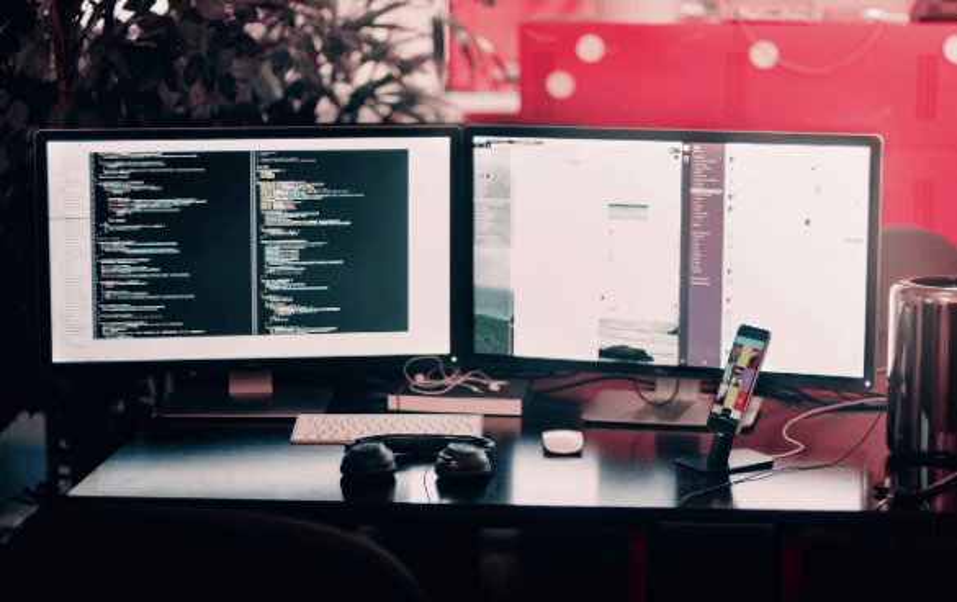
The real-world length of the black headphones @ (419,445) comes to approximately 0.2 m.
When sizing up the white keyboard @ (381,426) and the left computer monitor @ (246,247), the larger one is the left computer monitor.
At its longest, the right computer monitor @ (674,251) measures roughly 0.6 m.
